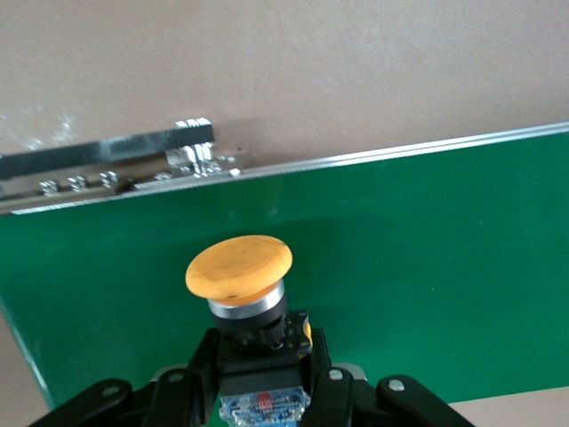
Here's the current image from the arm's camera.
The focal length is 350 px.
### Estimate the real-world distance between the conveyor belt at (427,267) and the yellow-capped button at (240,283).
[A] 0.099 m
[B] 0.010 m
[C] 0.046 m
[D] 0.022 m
[A]

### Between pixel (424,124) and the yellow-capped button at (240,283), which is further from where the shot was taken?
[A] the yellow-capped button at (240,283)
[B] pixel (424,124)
[B]

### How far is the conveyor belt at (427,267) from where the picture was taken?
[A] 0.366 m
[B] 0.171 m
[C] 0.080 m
[B]

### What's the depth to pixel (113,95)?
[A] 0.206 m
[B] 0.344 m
[A]

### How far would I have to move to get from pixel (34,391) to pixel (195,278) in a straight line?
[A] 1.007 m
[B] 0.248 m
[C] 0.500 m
[B]

